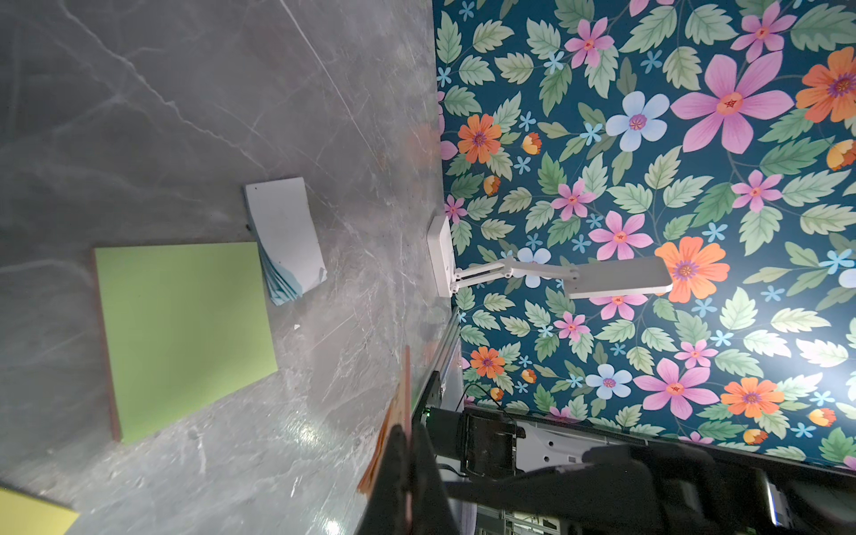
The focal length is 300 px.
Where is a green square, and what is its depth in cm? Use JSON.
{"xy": [183, 296], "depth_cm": 14.7}
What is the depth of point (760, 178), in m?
0.486
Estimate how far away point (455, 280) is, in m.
0.582
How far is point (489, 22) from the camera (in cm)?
54.2
